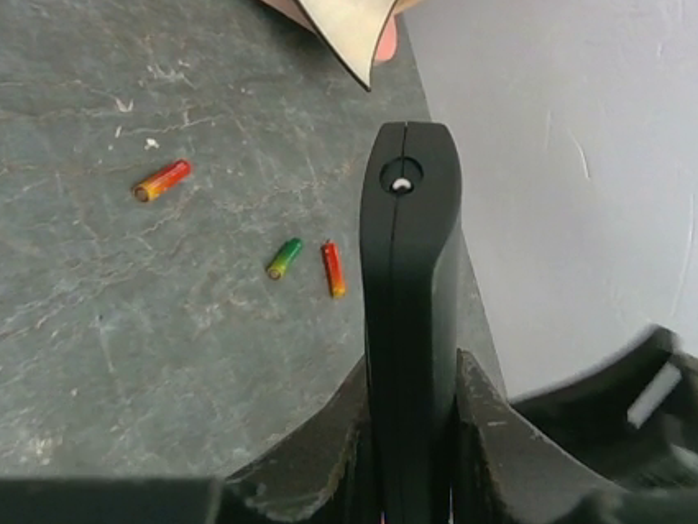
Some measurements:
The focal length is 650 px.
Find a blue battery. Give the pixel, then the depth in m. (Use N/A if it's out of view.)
N/A

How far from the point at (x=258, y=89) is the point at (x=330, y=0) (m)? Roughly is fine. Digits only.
0.11

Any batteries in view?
Yes

